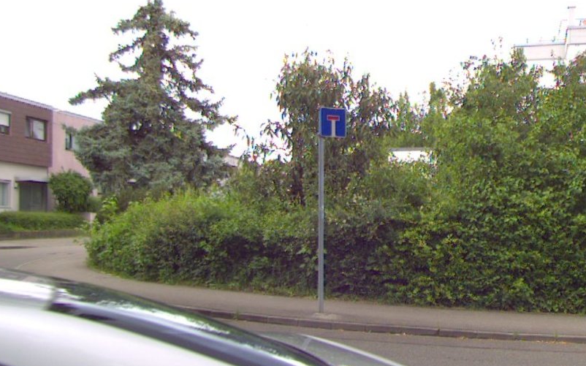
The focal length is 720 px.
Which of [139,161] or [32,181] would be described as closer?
[139,161]

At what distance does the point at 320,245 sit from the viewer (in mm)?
12510

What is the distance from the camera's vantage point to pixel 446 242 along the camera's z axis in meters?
11.5

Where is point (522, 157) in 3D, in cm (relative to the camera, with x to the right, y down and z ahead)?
(365, -40, 1117)

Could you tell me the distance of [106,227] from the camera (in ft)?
57.1

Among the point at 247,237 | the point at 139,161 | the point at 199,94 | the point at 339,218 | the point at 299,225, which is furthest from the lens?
the point at 199,94

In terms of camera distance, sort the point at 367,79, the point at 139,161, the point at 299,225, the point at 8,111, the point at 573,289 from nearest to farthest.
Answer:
the point at 573,289, the point at 299,225, the point at 367,79, the point at 139,161, the point at 8,111

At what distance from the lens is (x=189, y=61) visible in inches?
945

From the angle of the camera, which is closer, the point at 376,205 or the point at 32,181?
the point at 376,205

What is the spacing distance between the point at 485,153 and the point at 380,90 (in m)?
3.82

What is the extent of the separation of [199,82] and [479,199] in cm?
1448

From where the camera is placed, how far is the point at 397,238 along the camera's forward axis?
463 inches

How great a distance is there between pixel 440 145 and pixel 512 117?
3.56 m

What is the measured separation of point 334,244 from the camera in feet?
41.0

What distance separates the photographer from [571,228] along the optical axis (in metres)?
10.9

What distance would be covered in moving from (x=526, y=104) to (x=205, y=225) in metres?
6.45

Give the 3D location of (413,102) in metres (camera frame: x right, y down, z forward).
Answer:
(8.56, -5.39, 50.21)

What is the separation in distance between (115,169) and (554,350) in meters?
16.2

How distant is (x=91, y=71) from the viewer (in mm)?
23871

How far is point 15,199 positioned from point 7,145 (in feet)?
9.41

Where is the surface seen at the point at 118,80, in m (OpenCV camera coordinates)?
(-5.51, -3.10, 23.84)

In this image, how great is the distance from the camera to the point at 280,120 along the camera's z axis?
1558cm

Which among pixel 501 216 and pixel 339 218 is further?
pixel 339 218
